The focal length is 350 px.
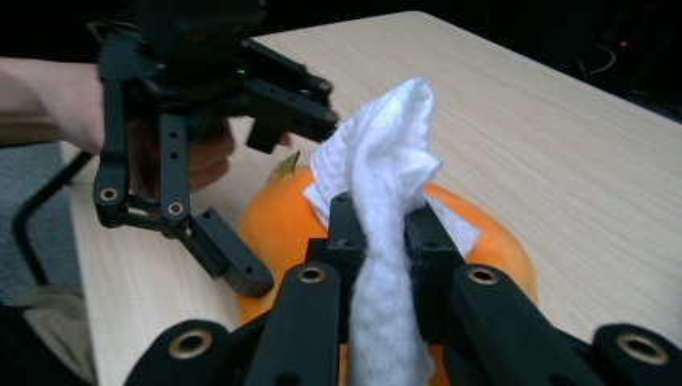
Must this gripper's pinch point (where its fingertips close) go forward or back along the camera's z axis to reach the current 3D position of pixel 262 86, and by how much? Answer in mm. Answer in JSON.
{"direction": "forward", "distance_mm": 71}

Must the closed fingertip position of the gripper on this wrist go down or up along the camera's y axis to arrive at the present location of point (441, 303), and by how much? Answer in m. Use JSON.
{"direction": "down", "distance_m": 0.017}

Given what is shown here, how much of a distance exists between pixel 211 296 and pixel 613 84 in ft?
6.147

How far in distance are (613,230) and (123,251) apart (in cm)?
37.4

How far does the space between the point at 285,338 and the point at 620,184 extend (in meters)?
0.380

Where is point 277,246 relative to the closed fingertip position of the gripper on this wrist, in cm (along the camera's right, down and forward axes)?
(-3.0, 1.2, 0.7)

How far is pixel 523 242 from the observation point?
10.46 inches

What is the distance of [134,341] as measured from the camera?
200 millimetres

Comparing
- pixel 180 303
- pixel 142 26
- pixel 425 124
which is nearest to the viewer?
pixel 425 124

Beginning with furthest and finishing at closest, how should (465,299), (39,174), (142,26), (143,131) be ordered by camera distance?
1. (39,174)
2. (143,131)
3. (142,26)
4. (465,299)

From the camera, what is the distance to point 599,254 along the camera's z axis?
0.852ft

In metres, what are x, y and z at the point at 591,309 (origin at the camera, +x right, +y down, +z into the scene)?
(0.164, 0.076, 0.227)

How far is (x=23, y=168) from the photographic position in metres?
1.257

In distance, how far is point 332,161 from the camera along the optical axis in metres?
0.109

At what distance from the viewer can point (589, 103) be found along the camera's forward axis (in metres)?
0.430

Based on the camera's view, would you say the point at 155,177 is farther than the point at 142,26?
Yes

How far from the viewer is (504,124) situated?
38.6cm

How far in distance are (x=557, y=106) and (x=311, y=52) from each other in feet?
1.095

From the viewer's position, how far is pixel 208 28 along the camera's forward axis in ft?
0.483

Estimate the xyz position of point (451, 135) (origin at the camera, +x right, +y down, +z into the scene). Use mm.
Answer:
(116, -60, 366)

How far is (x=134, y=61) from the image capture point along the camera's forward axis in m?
0.153

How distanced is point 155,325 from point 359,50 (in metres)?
0.449

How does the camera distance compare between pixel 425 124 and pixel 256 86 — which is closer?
pixel 425 124

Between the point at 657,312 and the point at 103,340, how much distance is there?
0.345 meters

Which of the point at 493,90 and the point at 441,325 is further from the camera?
the point at 493,90

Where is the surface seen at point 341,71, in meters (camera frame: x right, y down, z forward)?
(0.002, -0.162, 0.467)

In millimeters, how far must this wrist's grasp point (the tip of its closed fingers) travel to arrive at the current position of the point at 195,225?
74
